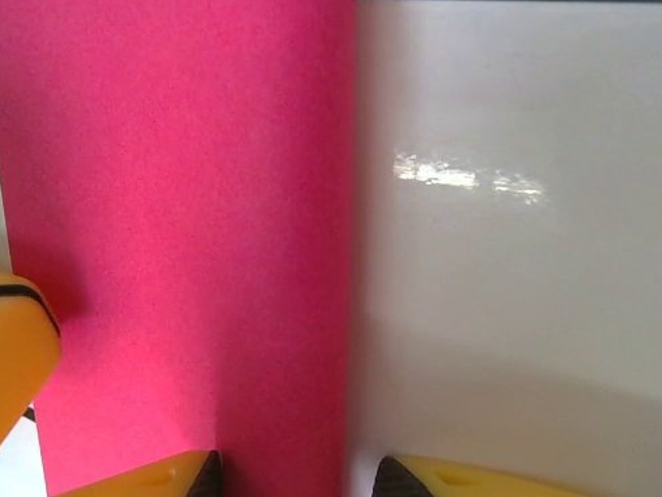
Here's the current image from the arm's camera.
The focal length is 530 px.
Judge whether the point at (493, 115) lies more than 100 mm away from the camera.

nope

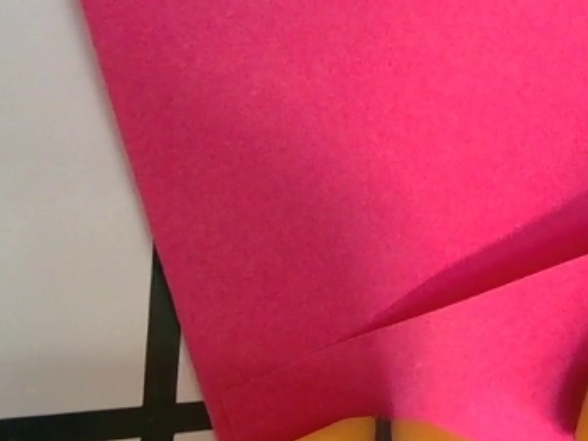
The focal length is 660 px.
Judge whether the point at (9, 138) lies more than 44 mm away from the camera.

yep

